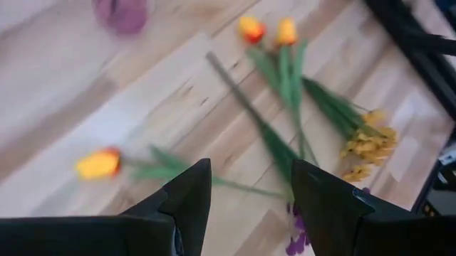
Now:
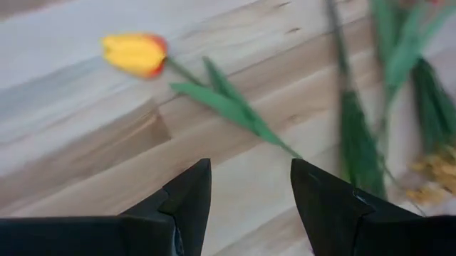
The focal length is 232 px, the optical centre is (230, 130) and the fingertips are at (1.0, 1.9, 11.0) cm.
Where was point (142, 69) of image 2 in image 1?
[106, 172]
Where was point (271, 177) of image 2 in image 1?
[230, 209]
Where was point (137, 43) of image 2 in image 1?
[98, 158]
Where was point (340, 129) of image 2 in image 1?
[269, 151]
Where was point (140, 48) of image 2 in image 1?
[100, 161]
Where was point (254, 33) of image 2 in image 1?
[177, 115]
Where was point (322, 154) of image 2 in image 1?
[263, 176]
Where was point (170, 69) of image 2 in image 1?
[127, 163]
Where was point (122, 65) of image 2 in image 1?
[92, 176]
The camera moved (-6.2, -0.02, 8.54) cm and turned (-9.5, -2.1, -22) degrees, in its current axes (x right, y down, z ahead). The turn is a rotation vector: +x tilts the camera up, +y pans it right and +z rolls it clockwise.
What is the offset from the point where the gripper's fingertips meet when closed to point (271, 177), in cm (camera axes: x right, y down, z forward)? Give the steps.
In image 1: (230, 209)
Lens distortion: small
Corrected for the turn = (230, 209) rotated by (9.5, 2.1, 22) degrees = (217, 165)
Parallax in x = 217 - 271 = -54 px
Pixels from centre = 217 - 230 = -13 px
Depth = (focal length * move right - pixels from centre * move ahead) / parallax = (232 * (-6.2) - (-13) * 8.54) / (-54) = (-1438.4 - (-111.02)) / (-54) = -1327.38 / (-54) = 24.6 cm
Right of the camera = (x - centre x) * depth / focal length = (271 - 230) * 24.6 / 232 = 4.3 cm
Down from the camera = (y - centre y) * depth / focal length = (177 - 130) * 24.6 / 232 = 5.0 cm
Offset = (right, down, depth) - fingertips = (4.3, 5.0, 24.6) - (1.0, 1.9, 11.0) = (3.3, 3.1, 13.6) cm
Between the fingers? no
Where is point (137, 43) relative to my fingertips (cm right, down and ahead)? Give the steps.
In image 1: (98, 158)
Lens distortion: small, but the parallax is too slight for a reliable depth
Depth by eye: about 17.1 cm
Right of the camera = (x - centre x) * depth / focal length = (137 - 230) * 17.1 / 232 = -6.9 cm
Down from the camera = (y - centre y) * depth / focal length = (43 - 130) * 17.1 / 232 = -6.4 cm
Offset = (right, down, depth) - fingertips = (-6.9, -6.4, 17.1) - (1.0, 1.9, 11.0) = (-7.9, -8.3, 6.1) cm
Between the fingers? no
